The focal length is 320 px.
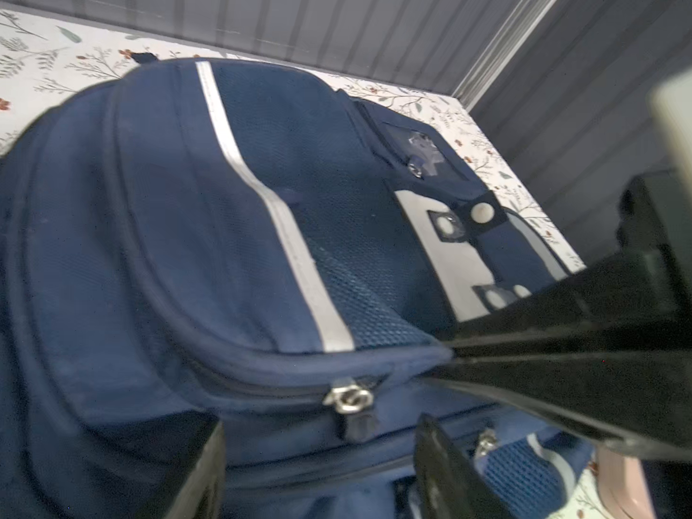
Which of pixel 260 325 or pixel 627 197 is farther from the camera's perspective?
pixel 627 197

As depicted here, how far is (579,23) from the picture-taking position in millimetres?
567

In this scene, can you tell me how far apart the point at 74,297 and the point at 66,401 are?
0.097ft

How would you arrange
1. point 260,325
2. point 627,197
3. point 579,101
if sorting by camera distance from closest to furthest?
point 260,325 → point 627,197 → point 579,101

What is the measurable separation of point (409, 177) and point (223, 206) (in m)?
0.149

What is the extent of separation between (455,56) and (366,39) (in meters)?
0.216

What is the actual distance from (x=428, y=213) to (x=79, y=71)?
1.221 ft

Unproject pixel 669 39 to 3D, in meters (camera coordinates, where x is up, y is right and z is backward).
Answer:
(0.292, 0.454, -0.486)

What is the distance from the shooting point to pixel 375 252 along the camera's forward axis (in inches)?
6.65

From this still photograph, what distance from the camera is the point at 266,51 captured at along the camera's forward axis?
0.493m

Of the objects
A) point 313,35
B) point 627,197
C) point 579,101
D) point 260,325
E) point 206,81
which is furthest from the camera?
point 579,101

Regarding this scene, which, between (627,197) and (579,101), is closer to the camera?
(627,197)

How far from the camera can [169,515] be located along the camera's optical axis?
0.061m

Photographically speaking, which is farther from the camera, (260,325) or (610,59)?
(610,59)

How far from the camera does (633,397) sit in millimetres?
87

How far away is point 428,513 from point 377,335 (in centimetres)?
4.3

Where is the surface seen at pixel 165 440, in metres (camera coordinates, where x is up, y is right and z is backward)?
(-0.050, -0.054, -0.092)

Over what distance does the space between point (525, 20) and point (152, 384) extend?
0.799 metres

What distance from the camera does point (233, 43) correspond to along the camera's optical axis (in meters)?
0.463

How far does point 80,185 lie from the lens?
118mm

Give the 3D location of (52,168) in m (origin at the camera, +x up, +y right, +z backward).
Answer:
(0.035, -0.120, -0.119)

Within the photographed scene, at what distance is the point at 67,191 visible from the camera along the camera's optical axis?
115 millimetres

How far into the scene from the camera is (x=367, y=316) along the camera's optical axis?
106 mm
